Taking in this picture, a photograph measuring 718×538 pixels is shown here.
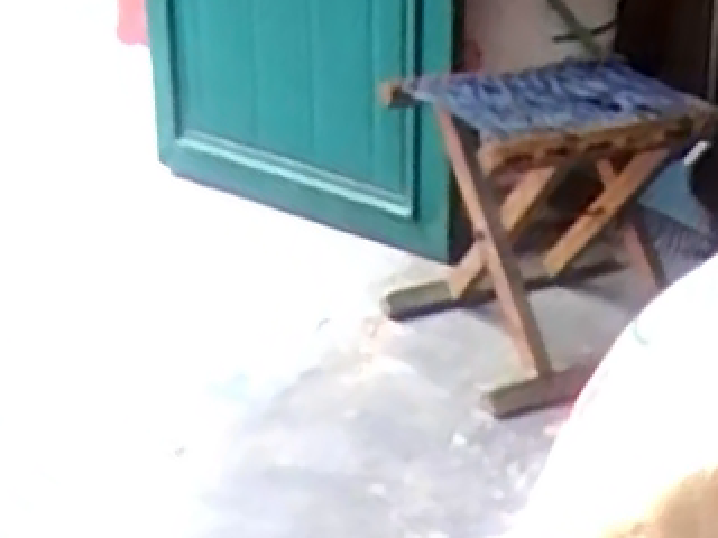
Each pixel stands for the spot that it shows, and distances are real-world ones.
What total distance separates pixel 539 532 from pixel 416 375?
368mm

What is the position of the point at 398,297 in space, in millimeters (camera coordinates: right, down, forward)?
(48, 34, 1595)

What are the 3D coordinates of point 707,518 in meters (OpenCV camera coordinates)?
(0.230, 0.165, 0.869)

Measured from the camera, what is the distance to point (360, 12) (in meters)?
1.57

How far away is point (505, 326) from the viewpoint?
4.766 ft

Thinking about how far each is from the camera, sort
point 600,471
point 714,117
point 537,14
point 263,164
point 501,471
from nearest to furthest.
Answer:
1. point 600,471
2. point 501,471
3. point 714,117
4. point 537,14
5. point 263,164

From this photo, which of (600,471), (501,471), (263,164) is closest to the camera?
(600,471)

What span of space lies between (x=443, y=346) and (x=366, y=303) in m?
0.17

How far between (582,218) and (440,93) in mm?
256

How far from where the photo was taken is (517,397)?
1.40 meters

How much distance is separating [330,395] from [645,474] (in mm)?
419

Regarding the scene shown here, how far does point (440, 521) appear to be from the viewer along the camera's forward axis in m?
1.17

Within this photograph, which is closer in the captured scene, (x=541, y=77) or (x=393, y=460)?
(x=393, y=460)

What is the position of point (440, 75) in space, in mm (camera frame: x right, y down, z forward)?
(93, -221, 1481)

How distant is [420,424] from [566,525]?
0.806ft

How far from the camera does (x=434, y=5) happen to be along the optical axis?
145.5 centimetres

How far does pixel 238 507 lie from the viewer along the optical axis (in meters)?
1.20

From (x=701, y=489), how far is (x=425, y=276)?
768 millimetres

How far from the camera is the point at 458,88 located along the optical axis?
1418 mm

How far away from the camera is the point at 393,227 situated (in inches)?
67.39

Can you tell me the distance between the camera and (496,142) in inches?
49.68

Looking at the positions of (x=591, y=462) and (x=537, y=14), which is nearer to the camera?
(x=591, y=462)

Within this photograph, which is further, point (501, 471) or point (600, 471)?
point (501, 471)
